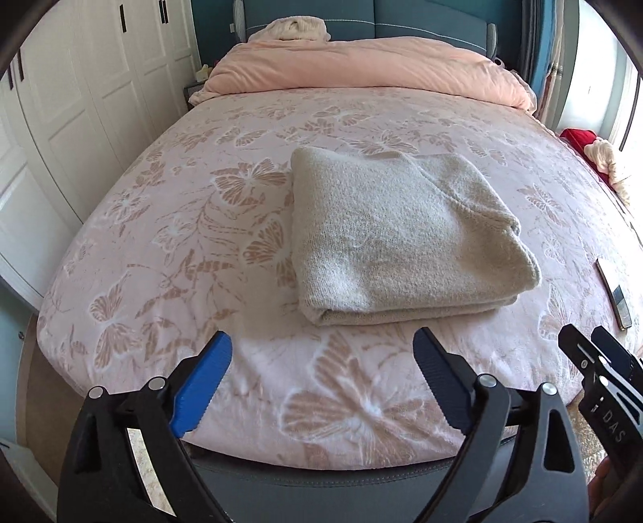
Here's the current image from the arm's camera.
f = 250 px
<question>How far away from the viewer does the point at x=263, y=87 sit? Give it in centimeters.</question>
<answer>~75.8cm.</answer>
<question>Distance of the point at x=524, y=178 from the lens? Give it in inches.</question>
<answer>~15.9in.</answer>
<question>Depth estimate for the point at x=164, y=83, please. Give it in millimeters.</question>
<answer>~1081mm.</answer>
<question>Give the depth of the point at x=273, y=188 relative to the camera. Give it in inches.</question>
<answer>~14.5in.</answer>
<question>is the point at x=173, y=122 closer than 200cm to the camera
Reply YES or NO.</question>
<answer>YES.</answer>
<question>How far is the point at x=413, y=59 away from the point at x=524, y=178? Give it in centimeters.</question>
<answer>~75.8cm.</answer>
